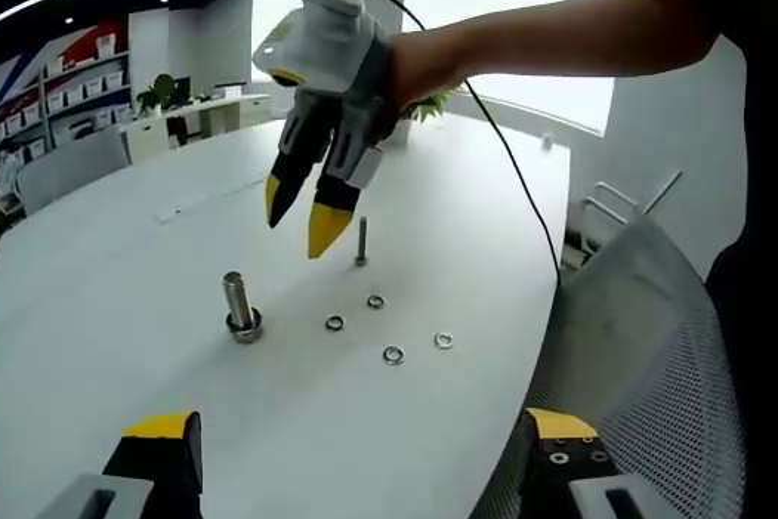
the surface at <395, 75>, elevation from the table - 21.8 centimetres.
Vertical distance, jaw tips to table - 9.9 centimetres.
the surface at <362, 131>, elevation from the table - 17.7 centimetres.
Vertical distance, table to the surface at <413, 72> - 22.2 centimetres.
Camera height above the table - 21.7 centimetres.
